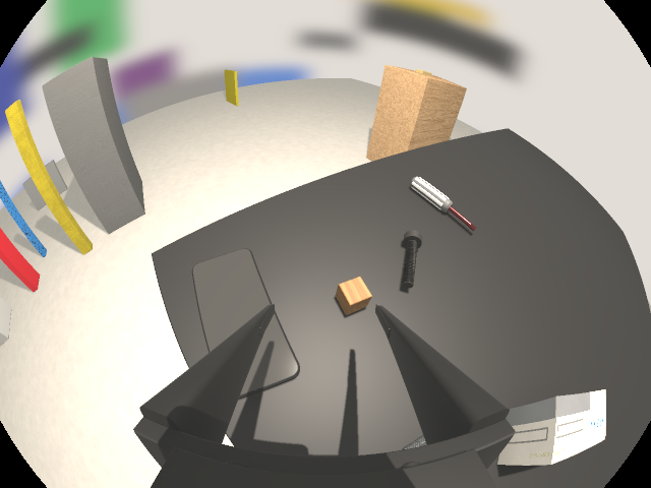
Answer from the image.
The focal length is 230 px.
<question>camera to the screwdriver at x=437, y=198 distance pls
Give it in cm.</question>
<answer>Close to 31.9 cm.</answer>
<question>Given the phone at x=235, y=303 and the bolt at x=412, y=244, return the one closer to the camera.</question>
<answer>It's the phone.</answer>
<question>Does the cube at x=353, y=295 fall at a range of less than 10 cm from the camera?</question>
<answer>Nope.</answer>
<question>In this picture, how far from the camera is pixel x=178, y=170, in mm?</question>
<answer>1453 mm or so.</answer>
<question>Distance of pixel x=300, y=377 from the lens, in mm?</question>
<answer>166 mm.</answer>
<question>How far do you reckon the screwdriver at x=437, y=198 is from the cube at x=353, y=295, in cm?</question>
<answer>22.3 cm or so.</answer>
